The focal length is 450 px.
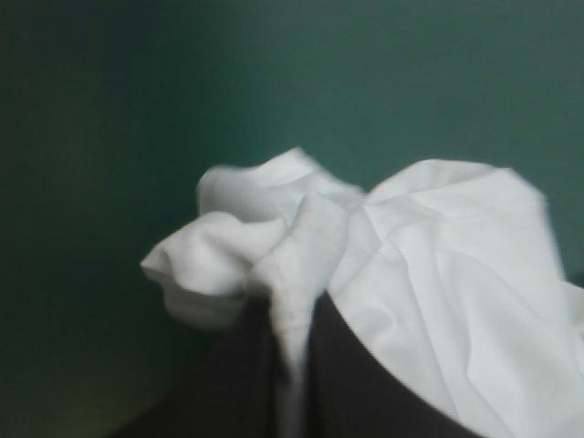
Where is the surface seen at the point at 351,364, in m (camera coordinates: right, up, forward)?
(0.011, -0.029, 0.079)

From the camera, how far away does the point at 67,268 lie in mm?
285

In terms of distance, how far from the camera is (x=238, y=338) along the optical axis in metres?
0.09

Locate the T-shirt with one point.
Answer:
[438,255]

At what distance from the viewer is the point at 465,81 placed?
1.058 feet

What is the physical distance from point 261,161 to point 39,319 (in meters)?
0.17

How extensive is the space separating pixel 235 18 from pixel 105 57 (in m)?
0.10

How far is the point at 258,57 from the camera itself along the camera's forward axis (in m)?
0.33

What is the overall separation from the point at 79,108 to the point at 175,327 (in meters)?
0.17

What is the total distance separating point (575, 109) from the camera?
0.32 m

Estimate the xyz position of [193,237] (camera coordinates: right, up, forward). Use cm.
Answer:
(-3.0, -1.3, 14.5)

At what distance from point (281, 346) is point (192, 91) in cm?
25.6

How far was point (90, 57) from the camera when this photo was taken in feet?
1.07

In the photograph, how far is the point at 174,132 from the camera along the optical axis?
310 mm

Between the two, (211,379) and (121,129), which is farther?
(121,129)

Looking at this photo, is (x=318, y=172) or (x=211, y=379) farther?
(x=318, y=172)

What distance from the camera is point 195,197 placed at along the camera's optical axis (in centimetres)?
29.7
